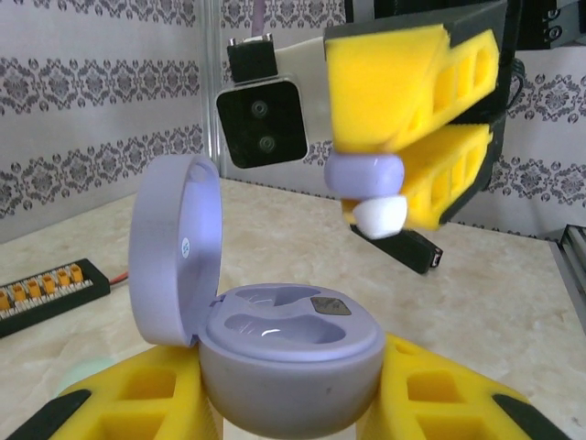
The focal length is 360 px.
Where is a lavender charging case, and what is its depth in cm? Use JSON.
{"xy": [291, 352], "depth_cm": 6.1}
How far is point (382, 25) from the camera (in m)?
0.103
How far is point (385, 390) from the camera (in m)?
0.062
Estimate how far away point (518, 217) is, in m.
0.641
